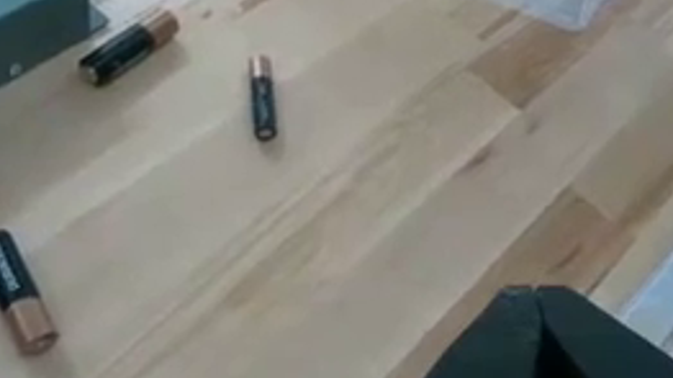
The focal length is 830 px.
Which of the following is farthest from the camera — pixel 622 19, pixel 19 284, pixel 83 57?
pixel 622 19

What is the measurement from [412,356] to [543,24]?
226mm

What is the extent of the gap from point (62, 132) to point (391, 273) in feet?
0.509

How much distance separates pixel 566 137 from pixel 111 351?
0.803 ft

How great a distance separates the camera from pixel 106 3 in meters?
0.425

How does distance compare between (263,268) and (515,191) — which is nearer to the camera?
(263,268)

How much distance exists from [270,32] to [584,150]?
174mm

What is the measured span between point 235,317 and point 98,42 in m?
0.152

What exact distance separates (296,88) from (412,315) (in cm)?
12.9

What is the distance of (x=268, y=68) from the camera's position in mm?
415

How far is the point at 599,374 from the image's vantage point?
0.075 metres

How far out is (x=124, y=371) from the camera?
1.088 ft

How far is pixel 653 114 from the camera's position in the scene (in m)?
0.452

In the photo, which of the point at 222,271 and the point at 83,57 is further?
the point at 83,57

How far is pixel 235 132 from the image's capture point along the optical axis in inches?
15.66

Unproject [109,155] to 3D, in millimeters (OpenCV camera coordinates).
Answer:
(-96, -15, 380)

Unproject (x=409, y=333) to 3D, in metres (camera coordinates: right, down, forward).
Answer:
(0.032, 0.062, 0.357)

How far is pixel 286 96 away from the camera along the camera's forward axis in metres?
0.414

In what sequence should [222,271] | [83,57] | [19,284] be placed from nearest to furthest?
1. [19,284]
2. [222,271]
3. [83,57]

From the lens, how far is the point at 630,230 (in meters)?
0.406

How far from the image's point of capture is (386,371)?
34.7cm

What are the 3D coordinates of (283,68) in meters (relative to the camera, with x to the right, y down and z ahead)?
(-0.024, -0.060, 0.423)

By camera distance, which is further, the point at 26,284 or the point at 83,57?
the point at 83,57
